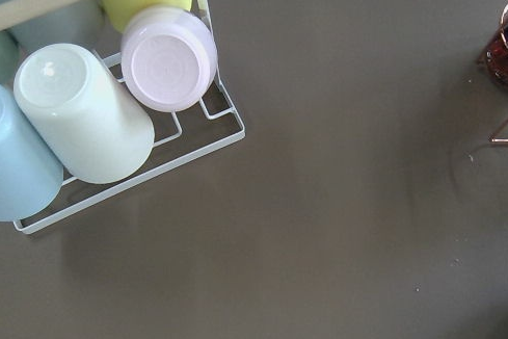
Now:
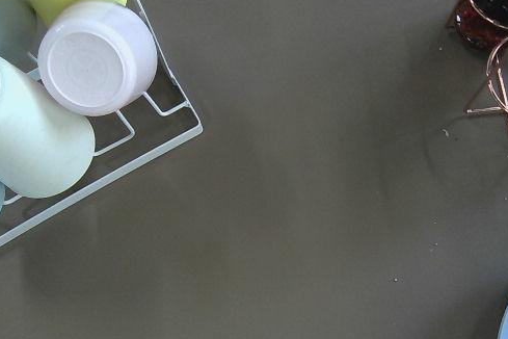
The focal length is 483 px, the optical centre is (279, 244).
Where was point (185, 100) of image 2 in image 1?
[231, 106]
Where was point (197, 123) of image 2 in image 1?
[241, 129]
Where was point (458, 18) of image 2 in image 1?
[489, 55]
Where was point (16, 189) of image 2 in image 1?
[74, 172]
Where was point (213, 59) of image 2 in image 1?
[259, 71]
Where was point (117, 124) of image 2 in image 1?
[168, 122]
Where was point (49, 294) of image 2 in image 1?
[88, 278]
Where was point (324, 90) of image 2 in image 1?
[361, 109]
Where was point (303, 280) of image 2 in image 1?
[331, 283]
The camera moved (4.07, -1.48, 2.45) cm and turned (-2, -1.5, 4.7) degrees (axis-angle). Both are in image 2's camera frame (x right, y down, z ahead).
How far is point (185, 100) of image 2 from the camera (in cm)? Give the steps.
Same point in image 1: (231, 106)
Lens distortion: small
Without the rotation = (231, 106) rotated by (2, 1.5, -4.7) degrees = (231, 92)
Disparity in x = 231 − 185 = 46 px
Pixels from centre = 231 − 279 = -48 px
Depth = (focal length × move right − pixels from centre × move ahead) / disparity = (483 × 4.07 − (-48) × 2.45) / 46 = (1965.81 − (-117.6)) / 46 = 2083.41 / 46 = 45.3 cm
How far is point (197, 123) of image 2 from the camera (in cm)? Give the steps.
Same point in image 1: (241, 129)
Lens distortion: small
Without the rotation = (241, 129) rotated by (2, 1.5, -4.7) degrees = (243, 114)
Disparity in x = 243 − 197 = 46 px
Pixels from centre = 243 − 279 = -36 px
Depth = (focal length × move right − pixels from centre × move ahead) / disparity = (483 × 4.07 − (-36) × 2.45) / 46 = (1965.81 − (-88.2)) / 46 = 2054.01 / 46 = 44.7 cm
